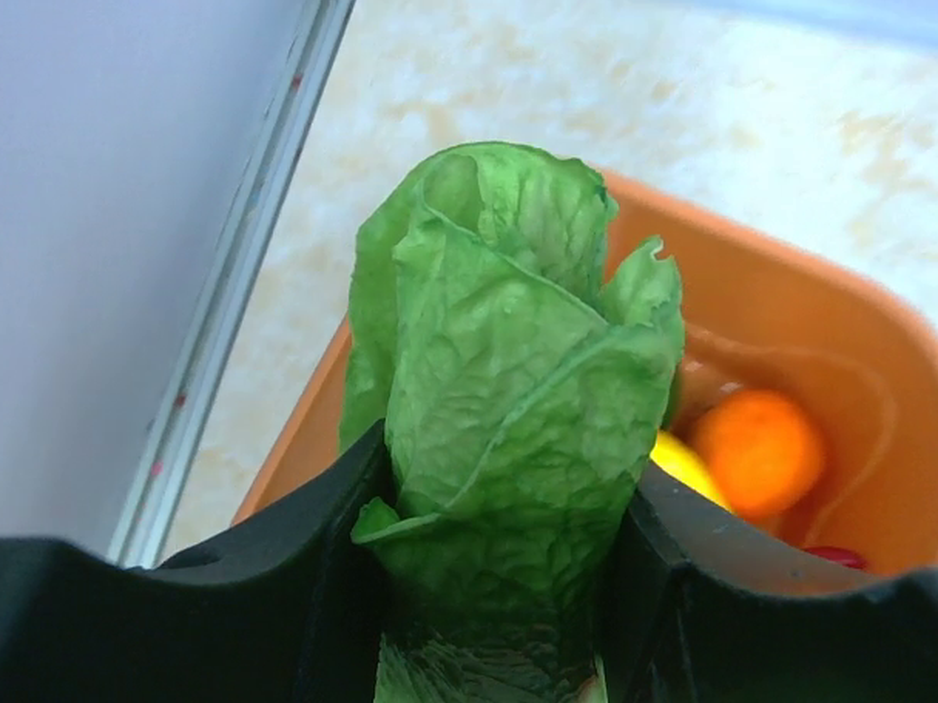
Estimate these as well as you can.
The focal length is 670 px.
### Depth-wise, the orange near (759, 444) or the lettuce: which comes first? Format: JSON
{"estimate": "lettuce"}

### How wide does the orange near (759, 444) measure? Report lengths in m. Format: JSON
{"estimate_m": 0.061}

